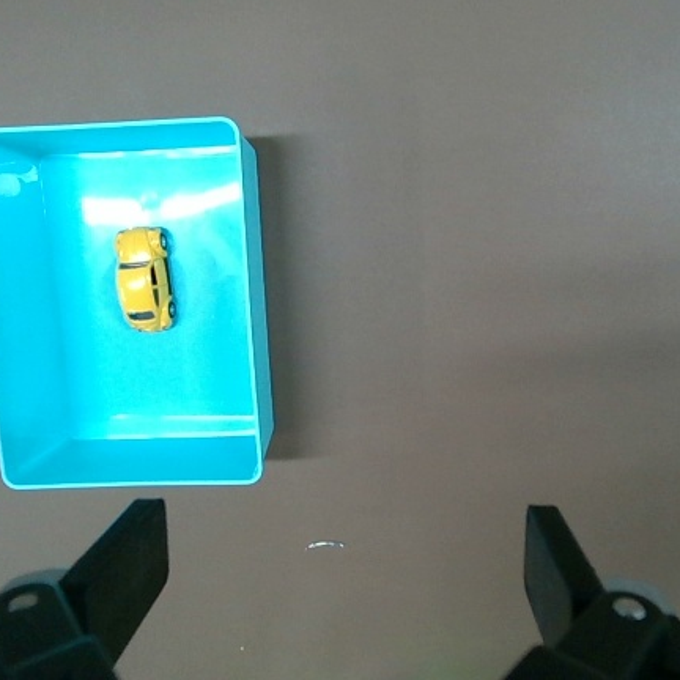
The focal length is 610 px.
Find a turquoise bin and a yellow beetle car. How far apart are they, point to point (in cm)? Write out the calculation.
Turquoise bin: at (103, 403), depth: about 64.5 cm
Yellow beetle car: at (140, 247), depth: about 59.3 cm
Gap in the image plane: about 17.2 cm
Depth gap = 64.5 - 59.3 = 5.2 cm
Total distance = sqrt(gap in the image plane^2 + depth gap^2) = sqrt(17.2^2 + 5.2^2) = 18.0 cm
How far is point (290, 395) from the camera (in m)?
0.640
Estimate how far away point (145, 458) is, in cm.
59.8
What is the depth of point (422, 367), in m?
0.633
